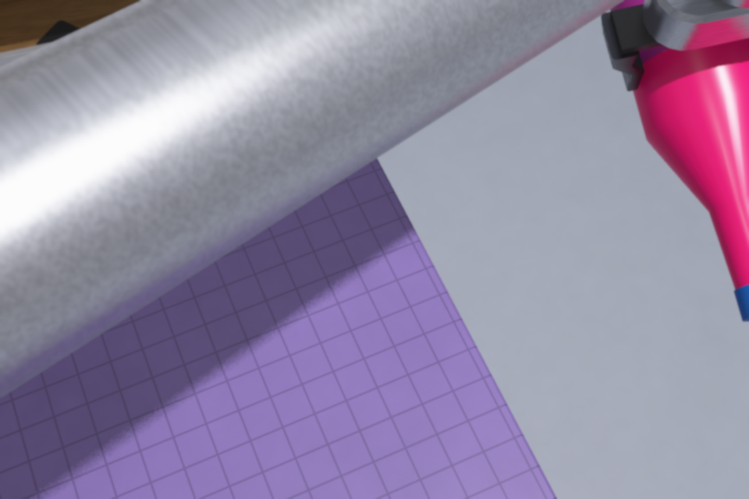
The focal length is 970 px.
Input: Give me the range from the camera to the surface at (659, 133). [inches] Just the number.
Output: 21.5
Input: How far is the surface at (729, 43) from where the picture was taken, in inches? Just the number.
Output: 20.8
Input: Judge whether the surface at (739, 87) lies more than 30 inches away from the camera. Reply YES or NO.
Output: NO.
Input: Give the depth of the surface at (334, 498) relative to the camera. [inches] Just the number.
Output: 21.3
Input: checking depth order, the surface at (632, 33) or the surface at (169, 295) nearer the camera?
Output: surface at (632, 33)
